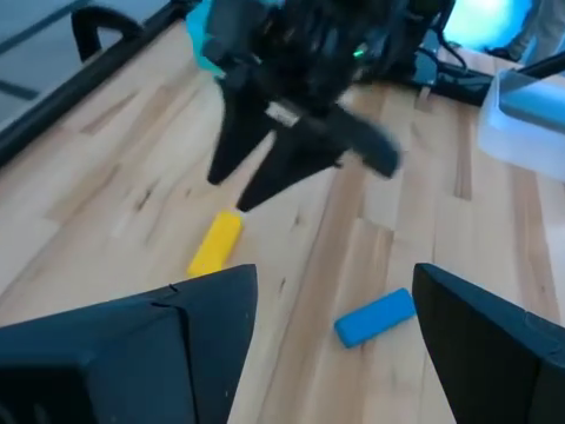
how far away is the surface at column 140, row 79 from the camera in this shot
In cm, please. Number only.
52
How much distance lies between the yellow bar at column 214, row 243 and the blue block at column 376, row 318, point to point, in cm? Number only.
16
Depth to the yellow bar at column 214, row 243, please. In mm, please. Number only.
354
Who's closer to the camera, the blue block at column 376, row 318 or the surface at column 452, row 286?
surface at column 452, row 286
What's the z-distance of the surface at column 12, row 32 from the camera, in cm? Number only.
200
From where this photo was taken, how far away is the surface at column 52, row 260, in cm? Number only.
34
